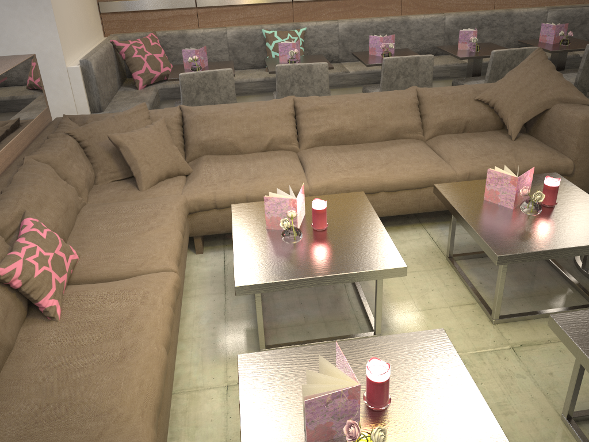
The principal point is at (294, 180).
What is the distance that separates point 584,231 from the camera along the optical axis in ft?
6.90

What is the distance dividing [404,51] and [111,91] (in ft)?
8.06

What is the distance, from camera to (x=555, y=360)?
202cm

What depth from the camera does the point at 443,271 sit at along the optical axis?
2582mm

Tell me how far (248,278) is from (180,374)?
0.51 m

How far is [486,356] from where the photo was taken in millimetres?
2052

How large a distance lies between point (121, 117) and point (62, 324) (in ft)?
4.63

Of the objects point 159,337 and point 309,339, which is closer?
point 159,337

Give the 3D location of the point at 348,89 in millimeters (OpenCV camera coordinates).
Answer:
(506, -861, 4788)

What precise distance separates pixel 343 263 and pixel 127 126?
1.55 metres

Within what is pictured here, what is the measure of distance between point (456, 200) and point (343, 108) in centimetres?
99

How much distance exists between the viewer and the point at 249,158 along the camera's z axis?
3.01 meters

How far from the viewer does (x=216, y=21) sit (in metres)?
4.82

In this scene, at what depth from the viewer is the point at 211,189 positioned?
2.68m

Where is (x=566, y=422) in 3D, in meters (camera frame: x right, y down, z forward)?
(0.93, 0.83, 1.74)

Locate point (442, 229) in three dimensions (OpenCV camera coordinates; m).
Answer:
(0.86, 0.28, 2.95)

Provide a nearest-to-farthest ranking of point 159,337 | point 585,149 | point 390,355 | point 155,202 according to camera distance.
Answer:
point 390,355 < point 159,337 < point 155,202 < point 585,149

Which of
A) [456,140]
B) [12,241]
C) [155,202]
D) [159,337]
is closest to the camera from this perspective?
[159,337]

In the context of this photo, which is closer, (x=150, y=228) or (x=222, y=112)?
(x=150, y=228)

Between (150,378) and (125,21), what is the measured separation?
156 inches

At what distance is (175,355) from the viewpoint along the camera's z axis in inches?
72.7

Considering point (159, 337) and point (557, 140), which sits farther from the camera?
point (557, 140)

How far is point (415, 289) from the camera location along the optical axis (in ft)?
8.06
